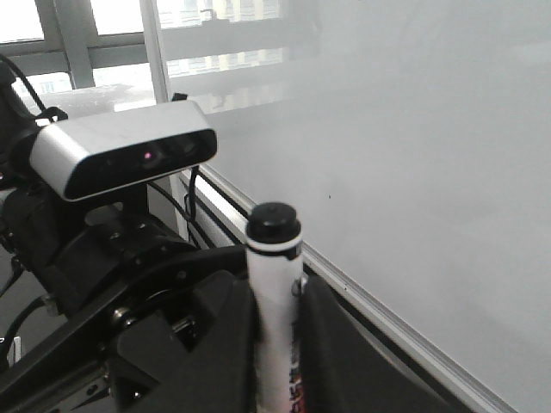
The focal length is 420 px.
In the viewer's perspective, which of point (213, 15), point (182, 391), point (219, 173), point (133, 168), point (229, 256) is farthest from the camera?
point (219, 173)

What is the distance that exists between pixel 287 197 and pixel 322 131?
0.094m

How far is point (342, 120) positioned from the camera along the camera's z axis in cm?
30.0

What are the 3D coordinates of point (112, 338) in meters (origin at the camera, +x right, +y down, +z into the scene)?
(-0.066, 0.056, 0.168)

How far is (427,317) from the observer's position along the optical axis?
0.270m

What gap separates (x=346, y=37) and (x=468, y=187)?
0.421 ft

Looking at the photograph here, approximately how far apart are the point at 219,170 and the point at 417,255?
333mm

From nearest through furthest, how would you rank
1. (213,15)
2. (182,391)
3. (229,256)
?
(182,391), (229,256), (213,15)

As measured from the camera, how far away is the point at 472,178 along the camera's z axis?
21.9cm

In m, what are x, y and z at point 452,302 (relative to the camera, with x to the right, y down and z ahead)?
(0.102, 0.062, 0.250)

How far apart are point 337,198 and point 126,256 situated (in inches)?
7.23

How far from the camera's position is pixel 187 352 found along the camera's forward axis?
16.1cm

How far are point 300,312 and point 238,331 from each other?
2.1cm

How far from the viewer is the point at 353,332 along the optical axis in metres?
0.086

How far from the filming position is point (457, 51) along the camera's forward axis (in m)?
0.212

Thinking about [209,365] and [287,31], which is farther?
[287,31]

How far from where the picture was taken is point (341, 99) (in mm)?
296

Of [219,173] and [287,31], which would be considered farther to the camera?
[219,173]

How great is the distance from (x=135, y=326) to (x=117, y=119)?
82mm

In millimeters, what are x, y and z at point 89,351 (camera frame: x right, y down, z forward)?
(-75, 61, 168)

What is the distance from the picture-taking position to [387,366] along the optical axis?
7.3 cm

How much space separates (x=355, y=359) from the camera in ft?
0.248
